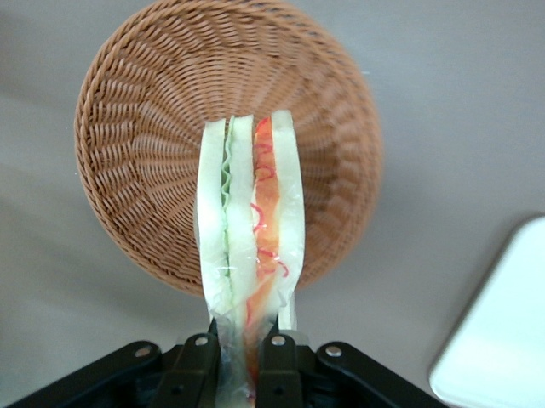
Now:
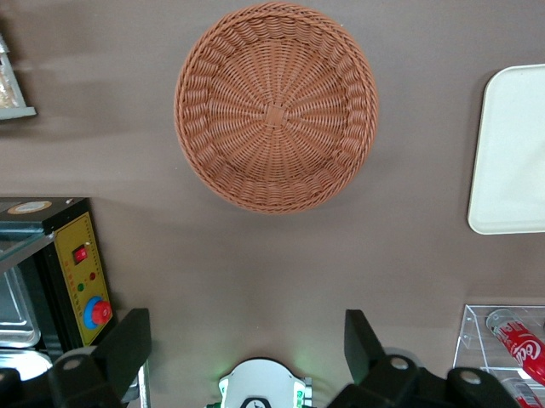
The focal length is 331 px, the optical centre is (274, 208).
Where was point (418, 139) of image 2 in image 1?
[406, 258]
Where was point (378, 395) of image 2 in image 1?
on the gripper
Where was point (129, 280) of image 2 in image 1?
out of view
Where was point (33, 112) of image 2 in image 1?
out of view
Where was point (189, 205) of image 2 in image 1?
[80, 225]
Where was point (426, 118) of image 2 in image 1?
[426, 237]
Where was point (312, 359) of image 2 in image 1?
out of view
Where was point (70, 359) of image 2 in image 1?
on the gripper
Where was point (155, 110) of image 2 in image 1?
[67, 84]
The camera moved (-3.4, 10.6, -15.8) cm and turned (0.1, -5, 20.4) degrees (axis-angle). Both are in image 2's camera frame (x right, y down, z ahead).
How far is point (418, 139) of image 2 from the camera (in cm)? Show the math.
Same point in image 1: (406, 258)
Lens distortion: small
With the camera's turn undone = (406, 258) rotated by (-0.1, 5, -20.4) degrees = (450, 204)
Disparity in y = 204 - 139 = 65 px
Pixels from centre = 204 - 208 = -4 px
Depth = (focal length * move down - pixels from centre * move ahead) / disparity = (331 * 10.6 - (-4) * (-15.8)) / 65 = (3508.6 - 63.2) / 65 = 3445.4 / 65 = 53.0 cm
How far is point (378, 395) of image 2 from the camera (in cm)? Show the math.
Same point in image 1: it moves with the camera, so can't triangulate
Depth by eye: about 8.4 cm
